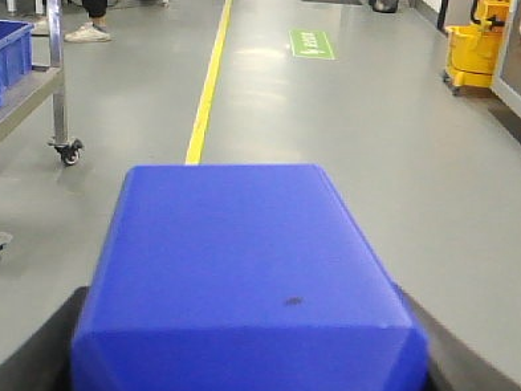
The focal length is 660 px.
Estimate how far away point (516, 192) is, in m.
2.543
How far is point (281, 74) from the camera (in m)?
3.718
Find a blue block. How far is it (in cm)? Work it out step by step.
Position in the image: (247, 337)
Edge pixels: (74, 337), (423, 335)
Size in pixels = √((423 - 74)² + (337 - 335)²) = 349 px
True size ≈ 4.6 cm
Depth = focal length × true size / size in pixels = 660 × 4.6 / 349 = 8.7 cm
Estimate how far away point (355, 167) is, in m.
2.648
